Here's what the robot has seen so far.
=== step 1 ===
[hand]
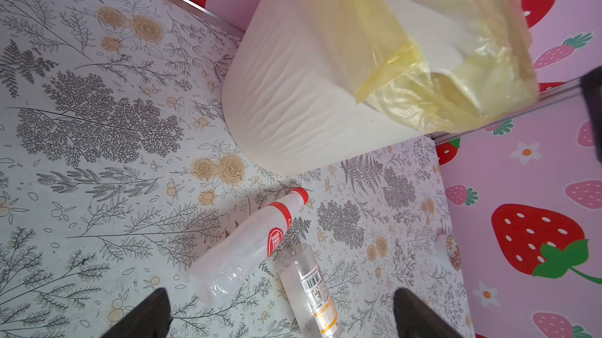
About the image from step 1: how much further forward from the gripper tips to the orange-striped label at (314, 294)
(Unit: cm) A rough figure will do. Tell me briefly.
Around 14cm forward.
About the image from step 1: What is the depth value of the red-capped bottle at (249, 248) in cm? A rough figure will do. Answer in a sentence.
Its depth is about 27cm.
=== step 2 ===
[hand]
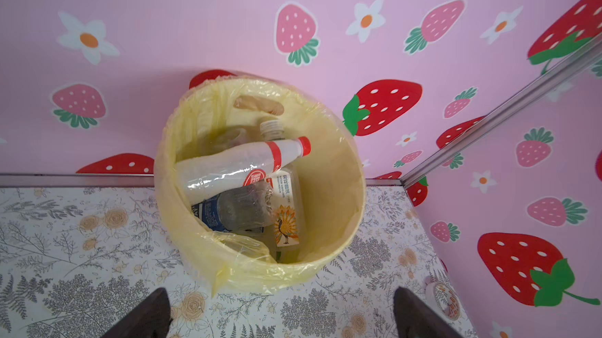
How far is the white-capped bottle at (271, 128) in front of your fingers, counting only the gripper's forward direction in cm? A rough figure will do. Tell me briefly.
About 32cm, forward only.
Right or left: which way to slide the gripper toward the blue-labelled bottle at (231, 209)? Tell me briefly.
Confirmed: left.
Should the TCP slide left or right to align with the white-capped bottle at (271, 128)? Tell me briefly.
Easy: left.
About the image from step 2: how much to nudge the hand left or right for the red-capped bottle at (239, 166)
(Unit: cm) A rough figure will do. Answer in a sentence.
It comes to 6cm to the left.
